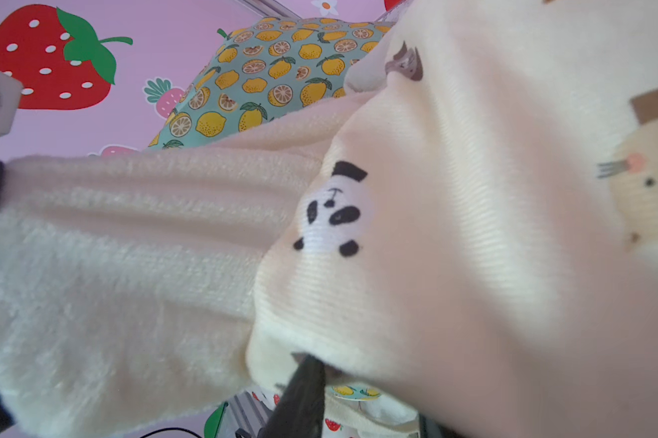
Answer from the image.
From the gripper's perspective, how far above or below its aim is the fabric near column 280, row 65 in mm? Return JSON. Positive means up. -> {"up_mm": 47}
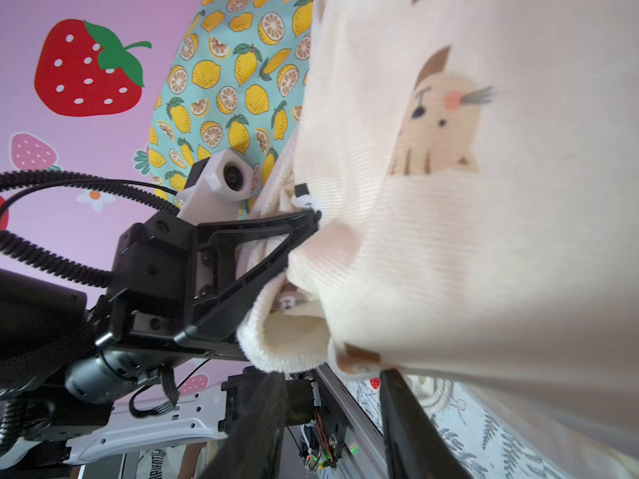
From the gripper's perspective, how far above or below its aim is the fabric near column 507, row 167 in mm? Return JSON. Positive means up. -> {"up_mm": 75}
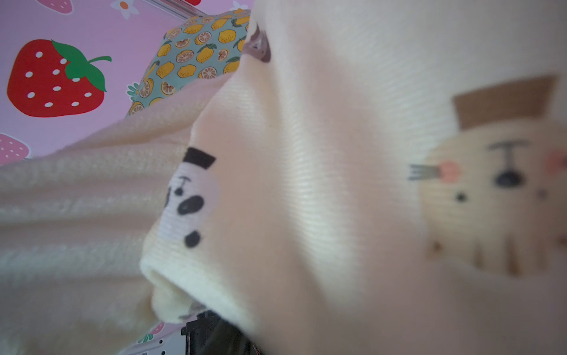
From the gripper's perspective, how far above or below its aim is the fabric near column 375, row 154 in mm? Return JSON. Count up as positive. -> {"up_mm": 68}
